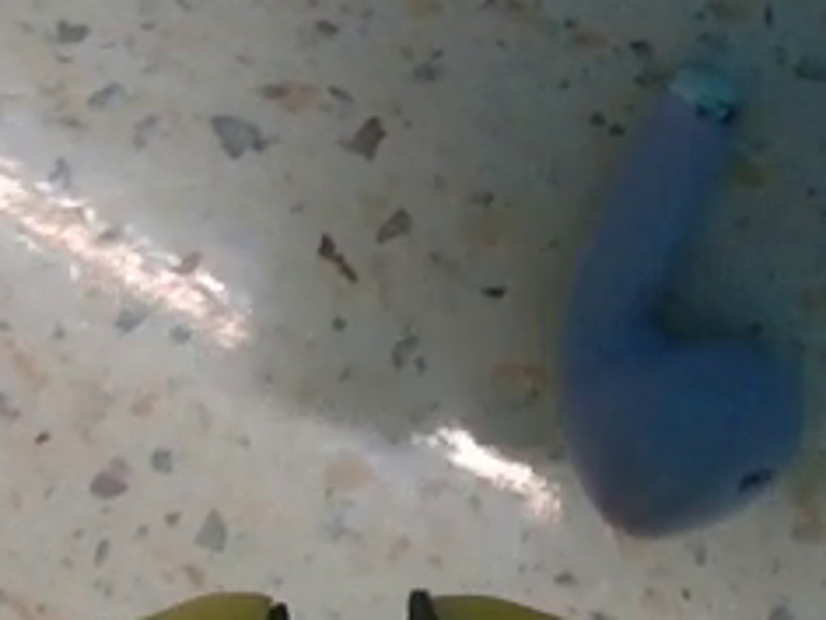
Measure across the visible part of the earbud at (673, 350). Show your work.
Real span: about 2.8 cm
Opposite edges: (628, 145), (710, 518)
Apparent span = sqrt((710 - 628)^2 + (518 - 145)^2) = 382 px
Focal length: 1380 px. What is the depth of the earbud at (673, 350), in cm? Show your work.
Depth = focal length * real span / apparent span = 1380 * 2.8 / 382 = 10.1 cm
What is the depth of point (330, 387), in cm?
10.9
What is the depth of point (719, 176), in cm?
9.6
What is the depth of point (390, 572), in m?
0.114
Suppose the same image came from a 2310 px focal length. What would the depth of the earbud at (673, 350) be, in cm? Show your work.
Depth = focal length * real span / apparent span = 2310 * 2.8 / 382 = 16.9 cm
